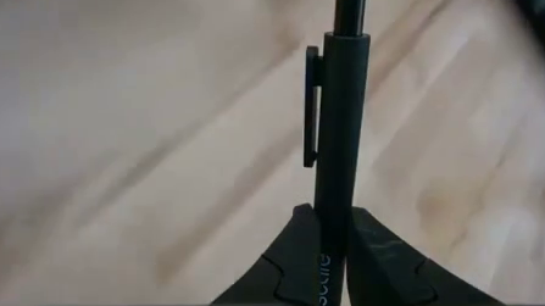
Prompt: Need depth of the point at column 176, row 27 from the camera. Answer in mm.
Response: 218 mm

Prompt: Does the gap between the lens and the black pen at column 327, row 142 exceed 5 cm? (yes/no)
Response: yes

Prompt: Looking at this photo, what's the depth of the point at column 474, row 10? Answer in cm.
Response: 37.5 cm

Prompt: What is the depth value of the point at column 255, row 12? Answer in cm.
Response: 24.7 cm

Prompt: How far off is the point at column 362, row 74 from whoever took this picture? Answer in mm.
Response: 87 mm

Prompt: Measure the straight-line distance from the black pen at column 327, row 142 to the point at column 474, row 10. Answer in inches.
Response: 14.4 in

